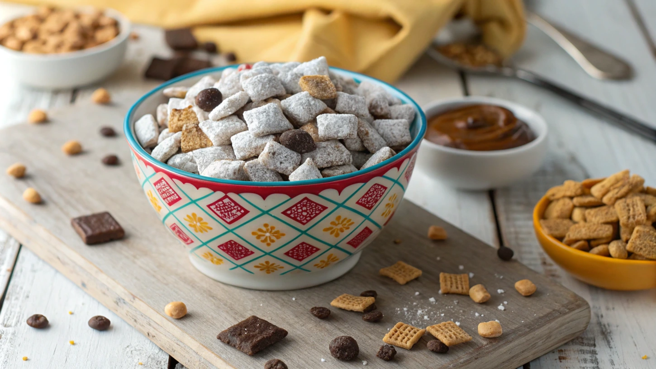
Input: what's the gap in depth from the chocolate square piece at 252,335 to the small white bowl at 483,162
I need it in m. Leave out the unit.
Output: 0.159
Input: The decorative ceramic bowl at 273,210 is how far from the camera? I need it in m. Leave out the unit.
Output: 0.546
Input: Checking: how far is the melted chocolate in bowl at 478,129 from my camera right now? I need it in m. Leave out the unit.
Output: 0.735
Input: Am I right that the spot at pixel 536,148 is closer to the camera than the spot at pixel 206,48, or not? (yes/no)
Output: Yes
